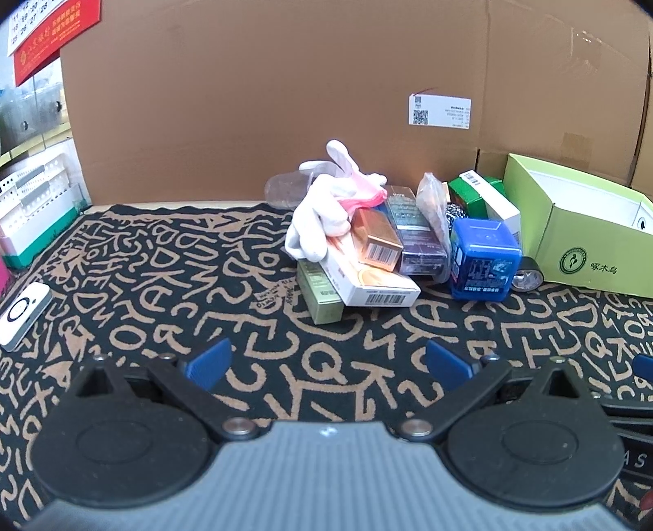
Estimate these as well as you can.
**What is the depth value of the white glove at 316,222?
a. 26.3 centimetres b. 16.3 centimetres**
a. 26.3 centimetres

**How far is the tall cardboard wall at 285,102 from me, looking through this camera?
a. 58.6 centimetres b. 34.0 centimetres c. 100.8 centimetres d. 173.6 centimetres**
b. 34.0 centimetres

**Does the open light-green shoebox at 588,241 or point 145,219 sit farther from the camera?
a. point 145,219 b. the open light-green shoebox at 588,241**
a. point 145,219

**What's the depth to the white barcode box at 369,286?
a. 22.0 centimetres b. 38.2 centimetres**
a. 22.0 centimetres

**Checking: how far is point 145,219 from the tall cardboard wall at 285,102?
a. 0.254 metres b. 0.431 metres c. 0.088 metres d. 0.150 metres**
a. 0.254 metres

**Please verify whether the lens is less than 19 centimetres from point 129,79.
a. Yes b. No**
b. No

